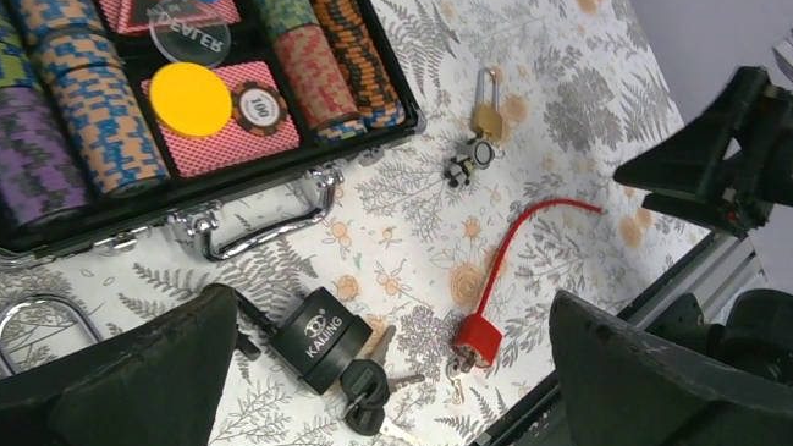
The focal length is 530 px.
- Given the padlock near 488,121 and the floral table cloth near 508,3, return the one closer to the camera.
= padlock
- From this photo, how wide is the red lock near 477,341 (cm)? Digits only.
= 3.6
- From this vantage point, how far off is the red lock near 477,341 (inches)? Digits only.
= 16.4
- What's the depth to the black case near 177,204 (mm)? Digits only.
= 303
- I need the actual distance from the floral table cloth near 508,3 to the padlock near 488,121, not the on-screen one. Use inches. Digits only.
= 6.8
